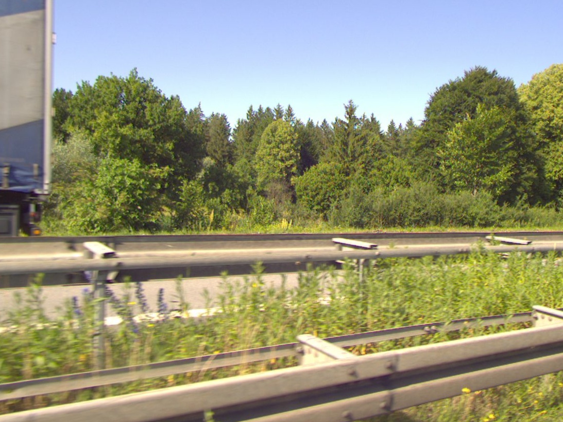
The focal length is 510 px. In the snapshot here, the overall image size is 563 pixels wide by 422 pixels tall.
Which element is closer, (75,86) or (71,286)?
(71,286)

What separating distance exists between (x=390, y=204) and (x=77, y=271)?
2053 cm

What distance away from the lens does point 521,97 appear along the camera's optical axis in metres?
64.8

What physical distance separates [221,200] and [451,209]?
11.5 meters

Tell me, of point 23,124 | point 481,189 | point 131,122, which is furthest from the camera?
point 481,189

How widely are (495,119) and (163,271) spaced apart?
2817 centimetres

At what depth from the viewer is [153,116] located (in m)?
7.40

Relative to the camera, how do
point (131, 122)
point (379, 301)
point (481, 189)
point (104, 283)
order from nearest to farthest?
1. point (104, 283)
2. point (379, 301)
3. point (131, 122)
4. point (481, 189)

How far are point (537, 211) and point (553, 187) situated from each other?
47854 mm

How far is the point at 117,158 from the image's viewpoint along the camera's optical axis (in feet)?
23.6

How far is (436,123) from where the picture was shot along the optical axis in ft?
209

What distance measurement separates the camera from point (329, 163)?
64.7 m

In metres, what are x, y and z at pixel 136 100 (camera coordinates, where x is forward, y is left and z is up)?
(7.30, 2.07, 1.53)

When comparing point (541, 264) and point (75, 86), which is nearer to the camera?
point (541, 264)

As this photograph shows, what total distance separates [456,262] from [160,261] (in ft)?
9.56

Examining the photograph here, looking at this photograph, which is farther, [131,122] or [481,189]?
[481,189]

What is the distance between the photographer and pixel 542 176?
69.3 m

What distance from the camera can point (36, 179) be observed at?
6.71 meters

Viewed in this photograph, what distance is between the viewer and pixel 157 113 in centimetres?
750

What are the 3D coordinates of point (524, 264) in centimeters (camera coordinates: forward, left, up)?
(439, -212, -45)

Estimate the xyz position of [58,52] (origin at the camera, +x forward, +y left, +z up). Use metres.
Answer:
(6.84, 2.99, 2.05)

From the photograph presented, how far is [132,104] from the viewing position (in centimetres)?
727

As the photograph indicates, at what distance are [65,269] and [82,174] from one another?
14.0 feet
